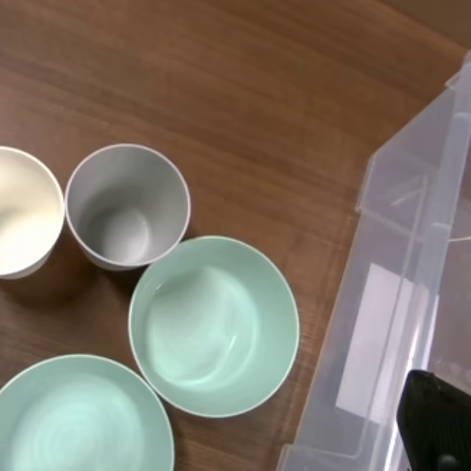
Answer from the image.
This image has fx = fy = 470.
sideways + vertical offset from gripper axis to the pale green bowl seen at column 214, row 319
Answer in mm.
right 28, down 149

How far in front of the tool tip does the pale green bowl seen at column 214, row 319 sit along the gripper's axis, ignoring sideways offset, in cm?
22.1

